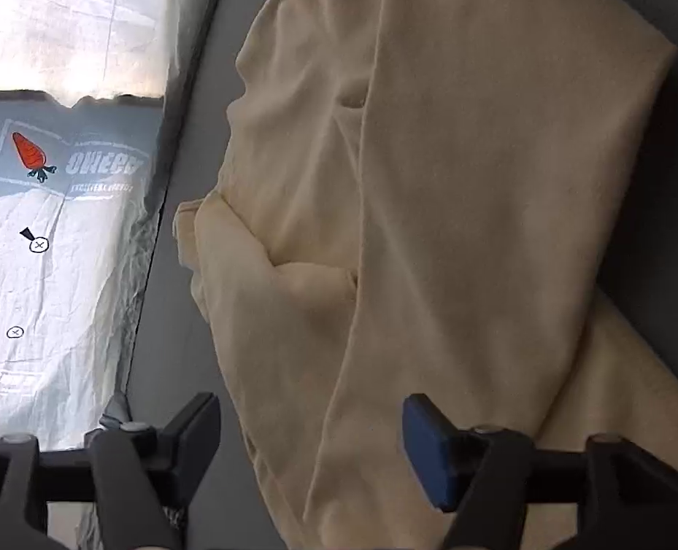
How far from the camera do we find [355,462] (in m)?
0.23

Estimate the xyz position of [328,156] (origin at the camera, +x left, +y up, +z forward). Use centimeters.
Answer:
(0.5, 6.0, 27.3)

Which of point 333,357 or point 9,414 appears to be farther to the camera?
point 9,414

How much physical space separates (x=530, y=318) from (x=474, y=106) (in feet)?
0.23

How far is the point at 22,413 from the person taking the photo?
2.813 feet

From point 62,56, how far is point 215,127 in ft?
0.58

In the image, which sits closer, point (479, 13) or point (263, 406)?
point (479, 13)

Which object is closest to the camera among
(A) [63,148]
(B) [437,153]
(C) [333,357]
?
(B) [437,153]

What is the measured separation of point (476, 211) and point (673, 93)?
77 millimetres

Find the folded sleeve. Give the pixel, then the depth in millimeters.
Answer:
(486,129), 165 millimeters

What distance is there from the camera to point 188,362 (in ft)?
1.74

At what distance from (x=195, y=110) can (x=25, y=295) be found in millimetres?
376

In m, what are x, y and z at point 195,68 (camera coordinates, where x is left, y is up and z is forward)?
(0.143, 0.209, 0.508)

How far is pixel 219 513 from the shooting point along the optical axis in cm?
46.5

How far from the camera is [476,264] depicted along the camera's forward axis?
7.27 inches

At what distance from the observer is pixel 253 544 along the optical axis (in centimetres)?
39.9

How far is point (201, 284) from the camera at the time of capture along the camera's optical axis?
15.59 inches

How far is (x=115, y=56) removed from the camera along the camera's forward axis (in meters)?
0.47

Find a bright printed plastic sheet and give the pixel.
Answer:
(10, 56)
